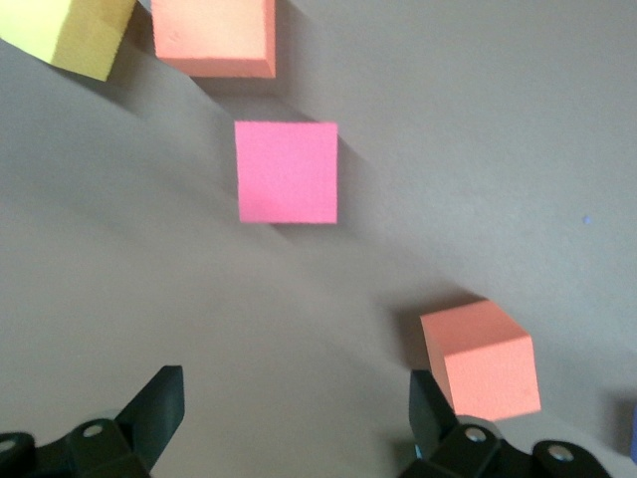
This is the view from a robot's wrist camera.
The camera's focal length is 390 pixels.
If a person has spotted the yellow block at (x=76, y=35), is looking rightward in the picture the right advice for finding the pink block at (x=286, y=159)?

yes

Suppose the orange block at (x=481, y=353) slid a tiny bit left within the picture. Would its on-screen distance from the pink block at (x=286, y=159) grow?

no

Suppose you tipped the photo onto its side so its top edge faced right. Which of the pink block at (x=286, y=159) or the yellow block at (x=76, y=35) would sit nearer the right edge?

the yellow block

From the camera's view, which side of the yellow block at (x=76, y=35) should you push, right or left, to slide it toward the orange block at (x=481, y=353)?

left

